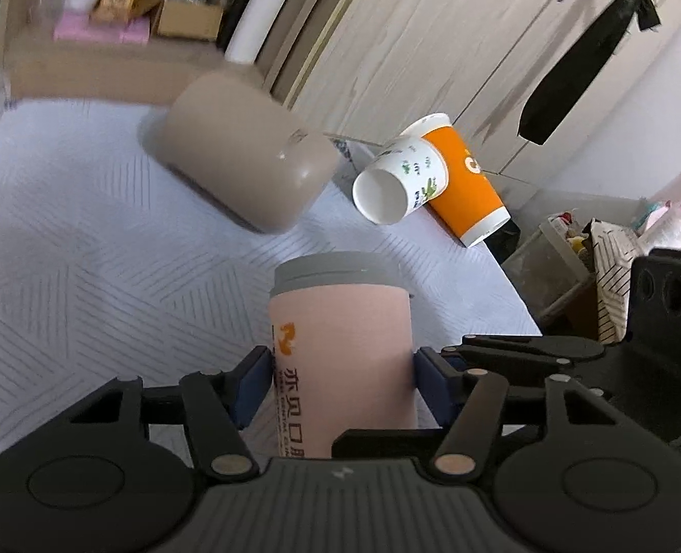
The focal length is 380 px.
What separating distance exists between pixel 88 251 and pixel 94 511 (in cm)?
17.2

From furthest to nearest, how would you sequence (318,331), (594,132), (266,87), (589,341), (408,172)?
1. (594,132)
2. (266,87)
3. (408,172)
4. (589,341)
5. (318,331)

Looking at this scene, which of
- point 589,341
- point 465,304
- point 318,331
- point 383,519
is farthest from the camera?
point 465,304

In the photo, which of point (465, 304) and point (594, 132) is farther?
point (594, 132)

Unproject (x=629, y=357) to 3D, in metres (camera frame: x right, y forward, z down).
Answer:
(0.150, 0.153, 0.044)

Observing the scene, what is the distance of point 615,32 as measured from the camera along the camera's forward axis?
0.496 m

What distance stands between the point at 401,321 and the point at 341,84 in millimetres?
559

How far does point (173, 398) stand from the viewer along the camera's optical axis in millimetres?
84

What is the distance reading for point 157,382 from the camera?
0.523 ft

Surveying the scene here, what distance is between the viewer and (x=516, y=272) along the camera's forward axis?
108.3 centimetres

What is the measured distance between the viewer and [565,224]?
0.992 m

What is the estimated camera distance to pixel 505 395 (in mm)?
86

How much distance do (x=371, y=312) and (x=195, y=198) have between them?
0.164 m

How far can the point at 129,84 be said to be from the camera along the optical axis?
444 mm

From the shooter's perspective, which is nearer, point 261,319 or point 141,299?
point 141,299

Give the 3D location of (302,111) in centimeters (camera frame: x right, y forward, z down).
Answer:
(-6.4, 60.3, -27.9)

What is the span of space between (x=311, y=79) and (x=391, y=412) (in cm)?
56.4

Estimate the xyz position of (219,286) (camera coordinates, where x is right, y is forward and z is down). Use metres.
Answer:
(-0.069, 0.211, 0.006)

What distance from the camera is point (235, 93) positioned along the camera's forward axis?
205mm

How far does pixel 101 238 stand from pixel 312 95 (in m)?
0.492

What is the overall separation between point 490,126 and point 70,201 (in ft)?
2.925

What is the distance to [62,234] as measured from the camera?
0.171m
